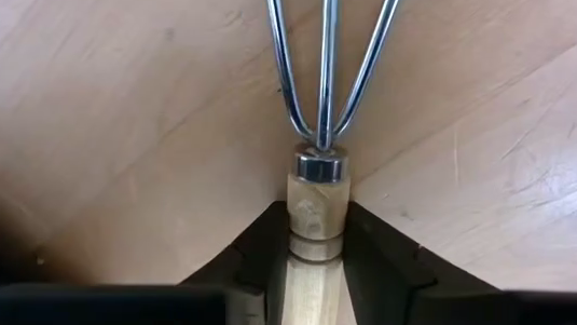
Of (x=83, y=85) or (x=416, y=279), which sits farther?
(x=83, y=85)

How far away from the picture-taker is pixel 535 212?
0.347 feet

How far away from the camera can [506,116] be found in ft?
0.305

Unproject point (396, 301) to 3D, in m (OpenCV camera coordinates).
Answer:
(0.020, 0.026, 0.065)

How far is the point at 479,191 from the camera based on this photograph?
0.103 metres

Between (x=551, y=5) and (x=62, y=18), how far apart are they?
118mm

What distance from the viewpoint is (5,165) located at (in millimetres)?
105

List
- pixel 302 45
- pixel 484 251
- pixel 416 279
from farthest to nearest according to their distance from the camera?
1. pixel 484 251
2. pixel 302 45
3. pixel 416 279

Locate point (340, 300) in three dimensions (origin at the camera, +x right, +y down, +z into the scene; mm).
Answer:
(18, 48, 123)

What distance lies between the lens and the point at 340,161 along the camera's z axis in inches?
3.55

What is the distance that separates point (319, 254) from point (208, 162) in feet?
0.134

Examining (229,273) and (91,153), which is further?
(91,153)

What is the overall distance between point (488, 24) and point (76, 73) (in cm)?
10.6

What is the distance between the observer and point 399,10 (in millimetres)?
81

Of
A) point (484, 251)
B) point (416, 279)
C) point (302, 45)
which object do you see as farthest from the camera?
point (484, 251)

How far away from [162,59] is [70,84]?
0.028 meters

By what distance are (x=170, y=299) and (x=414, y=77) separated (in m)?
0.077

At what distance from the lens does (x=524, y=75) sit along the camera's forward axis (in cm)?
8.8

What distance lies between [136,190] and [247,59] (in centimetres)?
5.4

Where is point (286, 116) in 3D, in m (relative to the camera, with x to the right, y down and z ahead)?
(-0.001, -0.012, 0.093)

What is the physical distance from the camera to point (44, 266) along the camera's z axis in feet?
0.404

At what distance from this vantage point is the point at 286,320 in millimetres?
104

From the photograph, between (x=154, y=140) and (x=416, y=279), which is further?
(x=154, y=140)
